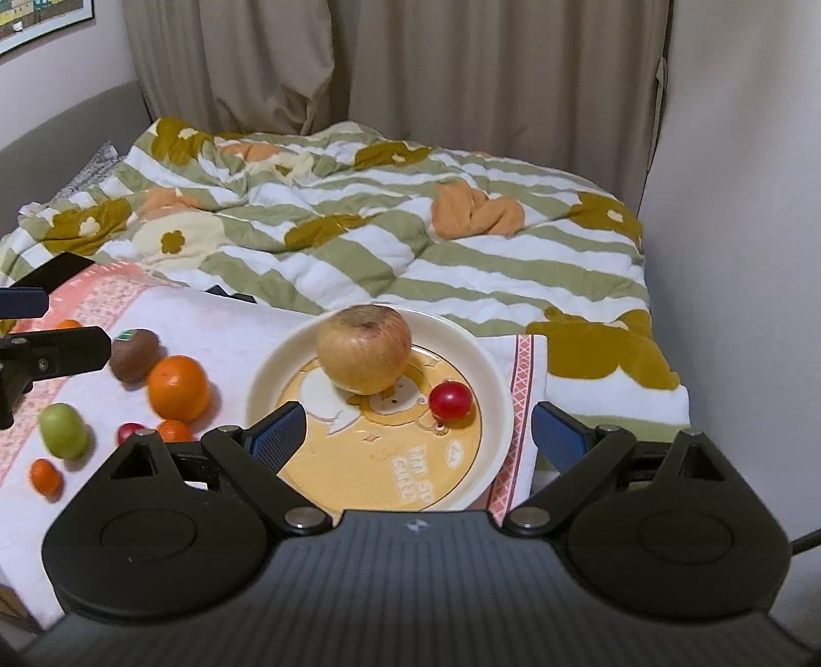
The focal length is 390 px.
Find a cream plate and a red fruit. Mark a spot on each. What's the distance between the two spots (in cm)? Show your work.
Cream plate: pixel (346, 420), depth ≈ 28.8 cm
Red fruit: pixel (451, 399), depth ≈ 27.7 cm
Offset in the image plane ≈ 8.3 cm
Depth offset = 28.8 − 27.7 = 1.1 cm
Total distance = √(offset in the image plane² + depth offset²) = √(8.3² + 1.1²) = 8.4 cm
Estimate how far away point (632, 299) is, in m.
0.63
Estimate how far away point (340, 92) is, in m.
1.23
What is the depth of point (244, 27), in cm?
99.7
